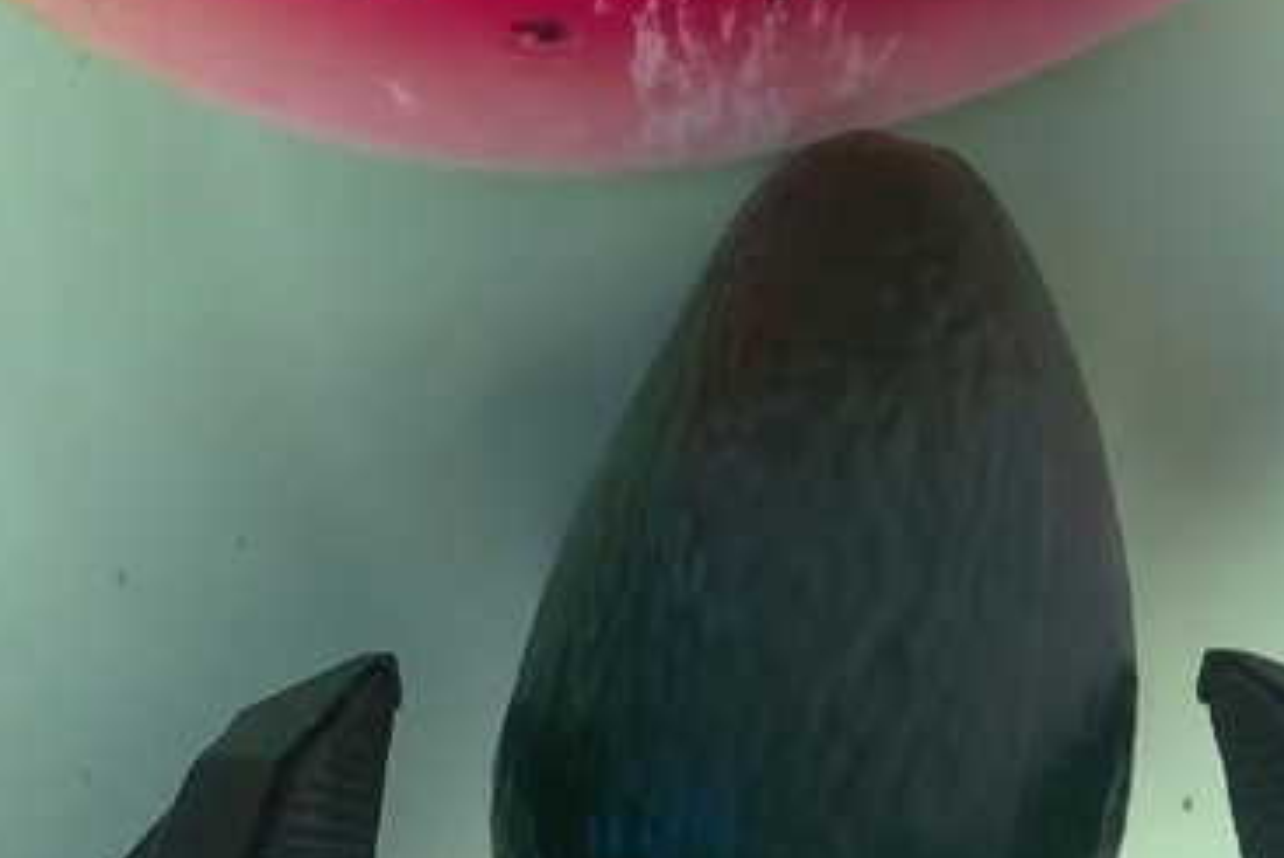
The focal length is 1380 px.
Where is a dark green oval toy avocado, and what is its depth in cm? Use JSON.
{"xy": [820, 744], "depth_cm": 9.8}
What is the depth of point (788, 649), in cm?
9.9
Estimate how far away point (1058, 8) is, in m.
0.123
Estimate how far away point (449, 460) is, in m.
0.146
